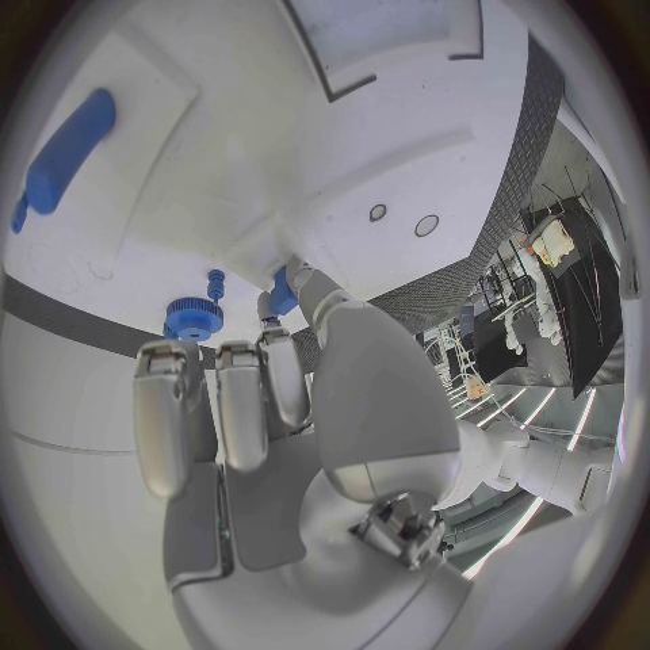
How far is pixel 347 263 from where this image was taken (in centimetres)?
15.8

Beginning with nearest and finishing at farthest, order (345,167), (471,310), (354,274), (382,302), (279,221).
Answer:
1. (345,167)
2. (279,221)
3. (354,274)
4. (382,302)
5. (471,310)

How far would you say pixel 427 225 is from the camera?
127 millimetres

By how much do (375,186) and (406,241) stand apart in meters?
0.06

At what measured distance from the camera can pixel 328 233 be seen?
12.4 cm

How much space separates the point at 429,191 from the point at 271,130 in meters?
0.10

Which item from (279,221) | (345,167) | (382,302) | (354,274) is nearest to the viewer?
(345,167)

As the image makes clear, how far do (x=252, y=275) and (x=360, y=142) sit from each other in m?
0.11

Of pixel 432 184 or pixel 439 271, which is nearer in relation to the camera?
pixel 432 184

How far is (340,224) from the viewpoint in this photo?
117 millimetres

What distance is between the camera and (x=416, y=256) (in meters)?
0.17

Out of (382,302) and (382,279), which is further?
(382,302)

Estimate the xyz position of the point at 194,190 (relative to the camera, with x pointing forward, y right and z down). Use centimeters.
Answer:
(7.5, -6.8, -5.9)

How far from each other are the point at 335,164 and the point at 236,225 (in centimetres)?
6.7

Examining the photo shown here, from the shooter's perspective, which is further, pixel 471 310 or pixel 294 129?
pixel 471 310

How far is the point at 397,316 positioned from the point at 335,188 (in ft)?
0.95

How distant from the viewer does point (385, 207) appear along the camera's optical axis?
0.11m

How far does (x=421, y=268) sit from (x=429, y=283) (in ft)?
0.24

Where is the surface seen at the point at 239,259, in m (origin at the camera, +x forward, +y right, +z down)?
(0.129, -0.061, -0.041)

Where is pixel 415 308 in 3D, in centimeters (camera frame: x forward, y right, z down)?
(32.4, 18.5, -2.8)

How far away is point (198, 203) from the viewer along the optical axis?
82 mm

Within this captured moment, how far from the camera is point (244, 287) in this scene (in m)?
0.16

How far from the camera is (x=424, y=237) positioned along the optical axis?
0.463ft
